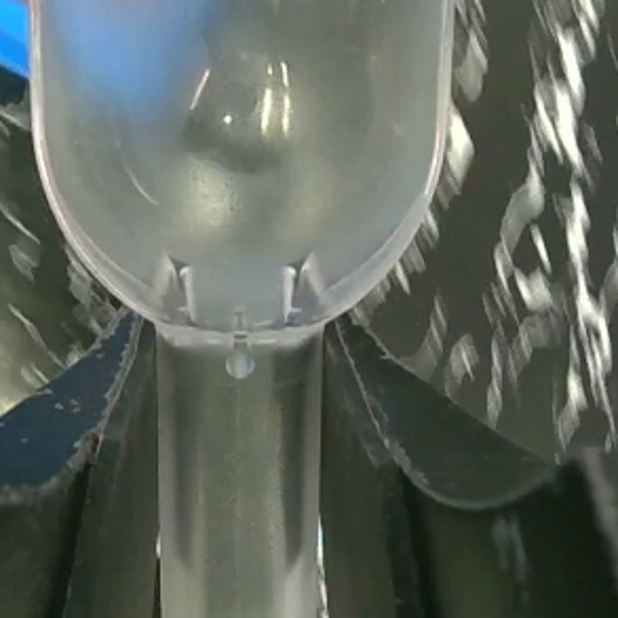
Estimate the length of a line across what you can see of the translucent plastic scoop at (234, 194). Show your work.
Real size ≈ 5.6 cm
Edges: (49, 194), (429, 194)
Size in pixels = 429 - 49 = 380 px
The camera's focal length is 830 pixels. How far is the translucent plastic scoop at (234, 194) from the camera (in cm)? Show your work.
Distance = focal length × real size / size in pixels = 830 × 5.6 / 380 = 12.2 cm
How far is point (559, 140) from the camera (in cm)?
40.6
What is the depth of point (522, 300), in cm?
38.7
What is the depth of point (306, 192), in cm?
11.8
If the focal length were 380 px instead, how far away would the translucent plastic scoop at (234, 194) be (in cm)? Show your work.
Distance = focal length × real size / size in pixels = 380 × 5.6 / 380 = 5.6 cm
